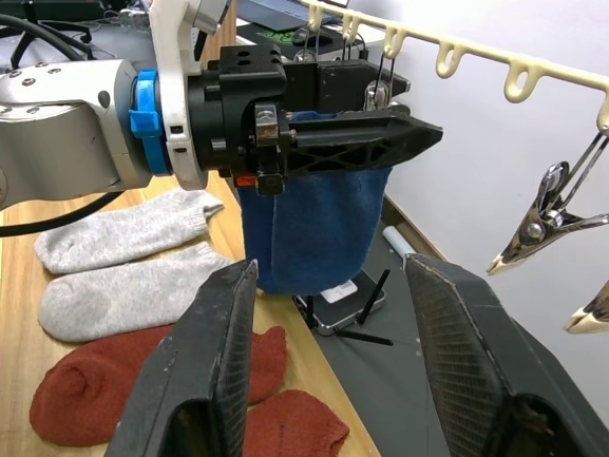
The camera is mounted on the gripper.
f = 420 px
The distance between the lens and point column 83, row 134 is 179 millimeters.
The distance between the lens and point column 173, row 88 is 176 millimeters.
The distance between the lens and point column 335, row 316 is 1069 millimeters.
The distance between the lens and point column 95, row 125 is 179 millimeters.
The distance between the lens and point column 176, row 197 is 469 millimeters.
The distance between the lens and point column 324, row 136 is 188 millimeters.
